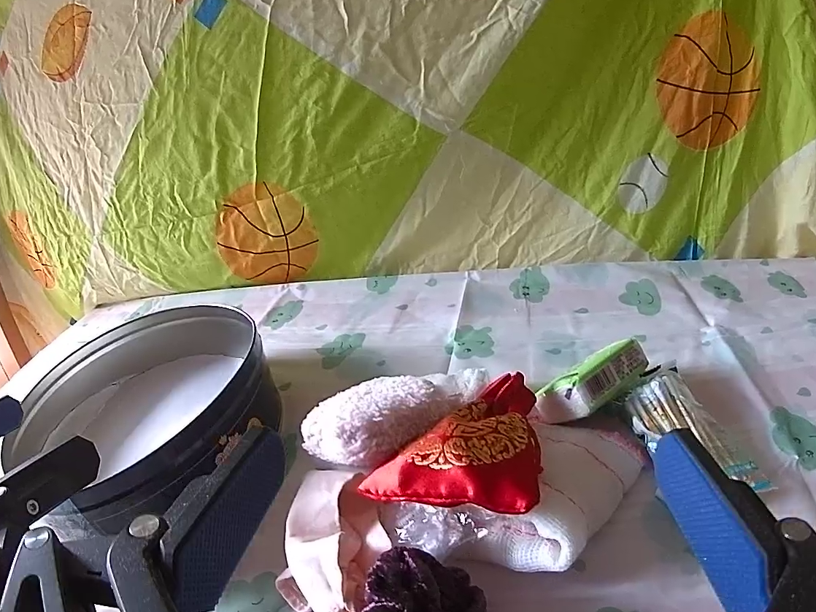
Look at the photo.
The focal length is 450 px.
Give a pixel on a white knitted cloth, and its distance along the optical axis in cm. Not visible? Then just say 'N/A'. x=581, y=500, 20 cm
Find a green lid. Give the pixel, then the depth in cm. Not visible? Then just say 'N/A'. N/A
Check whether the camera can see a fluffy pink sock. Yep
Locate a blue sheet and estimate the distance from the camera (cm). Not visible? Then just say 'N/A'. N/A
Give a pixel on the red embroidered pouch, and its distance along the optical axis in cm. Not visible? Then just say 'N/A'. x=464, y=467, 18 cm
